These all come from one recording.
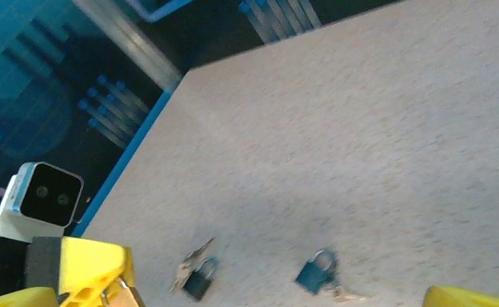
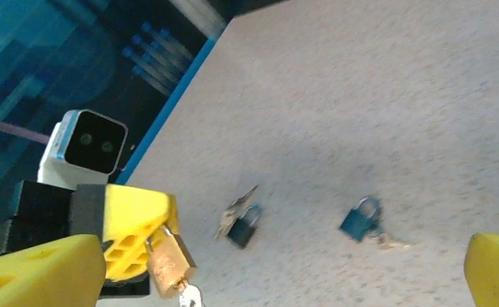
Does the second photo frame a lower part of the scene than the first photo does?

yes

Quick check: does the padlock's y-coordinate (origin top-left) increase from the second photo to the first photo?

yes

